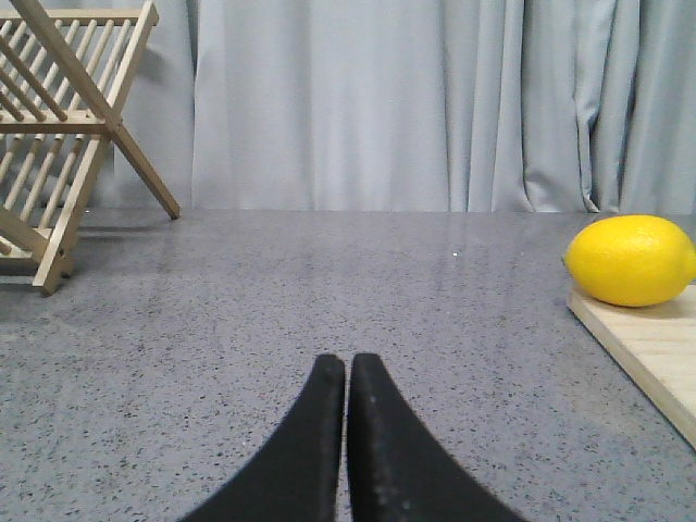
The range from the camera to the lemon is 370 mm.
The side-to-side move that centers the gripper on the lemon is 194 mm to the right.
